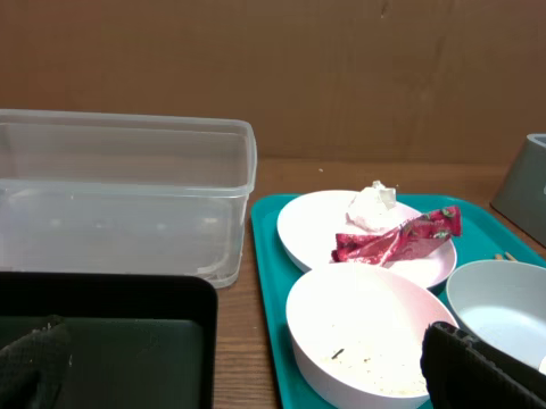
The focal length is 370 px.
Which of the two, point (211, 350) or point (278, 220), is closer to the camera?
point (211, 350)

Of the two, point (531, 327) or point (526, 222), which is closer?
point (531, 327)

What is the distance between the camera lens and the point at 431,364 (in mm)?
94

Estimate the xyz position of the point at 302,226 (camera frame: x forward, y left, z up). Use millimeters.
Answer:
(427, -32, -25)

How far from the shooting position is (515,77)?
0.601 m

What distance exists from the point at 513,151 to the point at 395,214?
1.201 ft

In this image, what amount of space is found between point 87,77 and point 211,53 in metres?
0.186

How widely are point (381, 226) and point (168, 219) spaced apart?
254mm

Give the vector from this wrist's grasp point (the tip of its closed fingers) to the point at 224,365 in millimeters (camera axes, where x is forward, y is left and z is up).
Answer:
(180, 29, -87)

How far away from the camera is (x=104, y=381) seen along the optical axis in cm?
24.9

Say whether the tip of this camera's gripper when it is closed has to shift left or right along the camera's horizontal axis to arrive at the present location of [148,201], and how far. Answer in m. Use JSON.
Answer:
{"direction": "left", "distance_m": 0.092}

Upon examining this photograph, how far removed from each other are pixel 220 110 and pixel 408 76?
0.965ft

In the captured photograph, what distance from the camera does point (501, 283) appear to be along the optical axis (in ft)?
1.086

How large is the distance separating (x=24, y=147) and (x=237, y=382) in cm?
37.7

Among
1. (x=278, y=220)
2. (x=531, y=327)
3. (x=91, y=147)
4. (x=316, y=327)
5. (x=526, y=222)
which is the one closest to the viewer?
(x=316, y=327)

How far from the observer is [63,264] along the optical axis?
0.333 metres

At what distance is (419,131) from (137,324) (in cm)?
53.4

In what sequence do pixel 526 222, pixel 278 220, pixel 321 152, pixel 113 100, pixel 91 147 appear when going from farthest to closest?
pixel 321 152 > pixel 113 100 > pixel 526 222 > pixel 91 147 > pixel 278 220

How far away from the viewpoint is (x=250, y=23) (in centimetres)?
51.1

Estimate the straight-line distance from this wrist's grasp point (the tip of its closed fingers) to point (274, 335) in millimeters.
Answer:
207

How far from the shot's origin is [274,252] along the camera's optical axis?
0.395 m

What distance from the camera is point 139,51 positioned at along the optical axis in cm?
51.3

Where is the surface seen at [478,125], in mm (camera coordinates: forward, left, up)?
(636, -341, 132)

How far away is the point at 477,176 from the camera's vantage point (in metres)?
0.627

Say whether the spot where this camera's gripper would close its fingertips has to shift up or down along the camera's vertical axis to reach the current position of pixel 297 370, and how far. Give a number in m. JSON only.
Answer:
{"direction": "down", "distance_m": 0.088}

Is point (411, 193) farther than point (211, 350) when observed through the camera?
Yes

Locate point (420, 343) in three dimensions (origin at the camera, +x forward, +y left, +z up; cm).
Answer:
(28.3, -11.0, -10.5)
